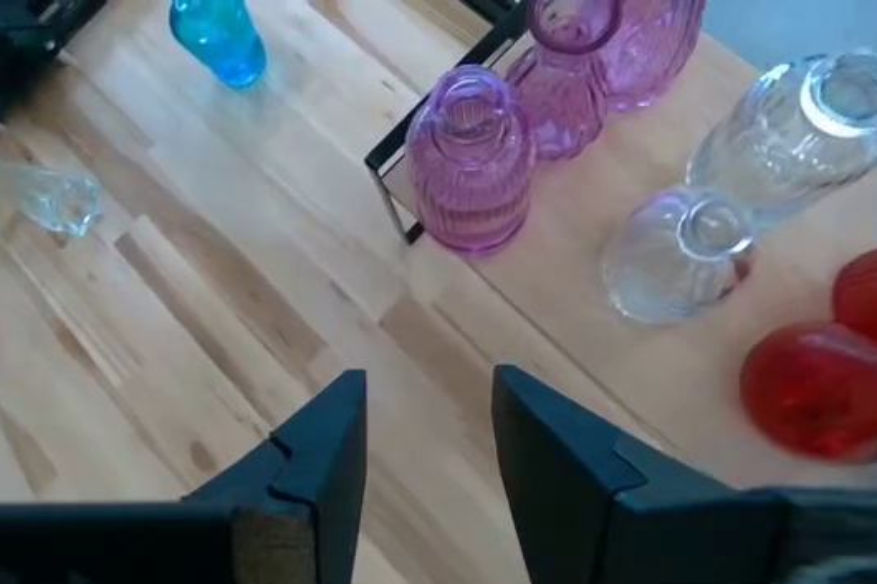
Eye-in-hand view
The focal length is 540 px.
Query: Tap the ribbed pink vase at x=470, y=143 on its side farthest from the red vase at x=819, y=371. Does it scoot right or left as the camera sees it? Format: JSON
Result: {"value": "right"}
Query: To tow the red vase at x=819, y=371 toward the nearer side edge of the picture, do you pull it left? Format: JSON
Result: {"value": "no"}
